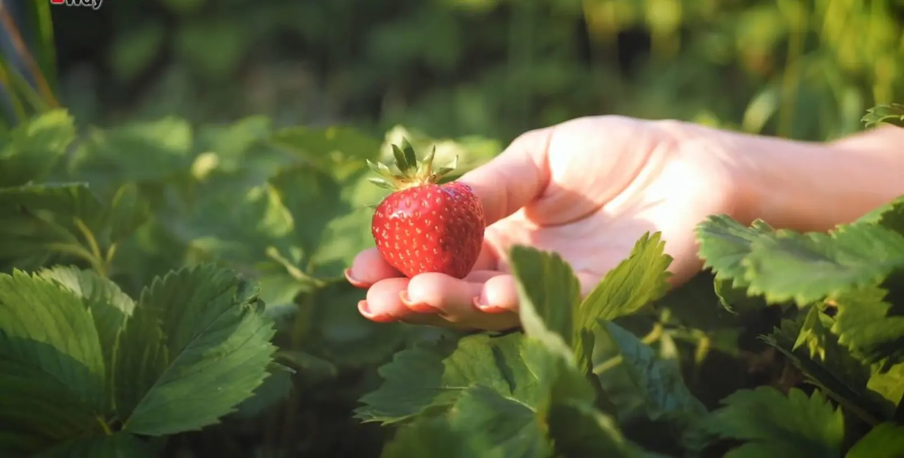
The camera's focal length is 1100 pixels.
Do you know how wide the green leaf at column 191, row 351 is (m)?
0.049
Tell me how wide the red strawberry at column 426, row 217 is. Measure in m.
0.040
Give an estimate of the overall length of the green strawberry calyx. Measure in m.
0.035
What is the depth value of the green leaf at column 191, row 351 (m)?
0.376
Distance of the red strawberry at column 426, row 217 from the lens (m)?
0.396
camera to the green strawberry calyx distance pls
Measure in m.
0.422
